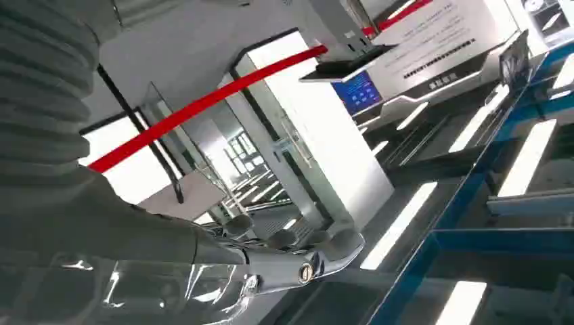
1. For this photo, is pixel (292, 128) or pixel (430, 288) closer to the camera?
pixel (430, 288)
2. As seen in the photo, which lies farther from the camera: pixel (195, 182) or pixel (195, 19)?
pixel (195, 19)
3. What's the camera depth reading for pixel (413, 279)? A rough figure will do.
about 2.3 meters
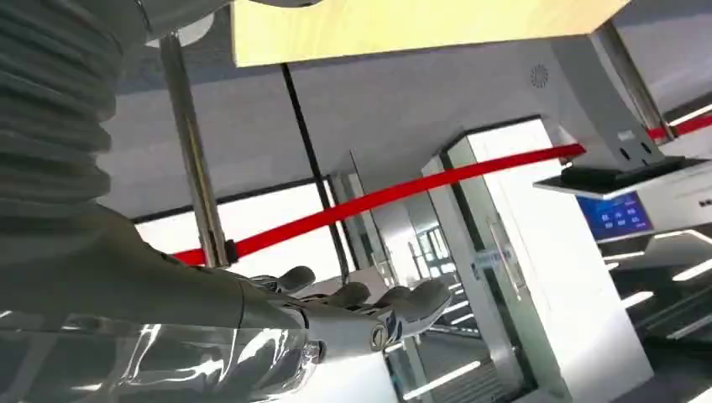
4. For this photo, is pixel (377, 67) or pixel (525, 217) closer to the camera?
pixel (377, 67)
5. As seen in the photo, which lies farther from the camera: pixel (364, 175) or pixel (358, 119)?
pixel (364, 175)
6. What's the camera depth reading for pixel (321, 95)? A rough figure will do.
about 2.1 meters
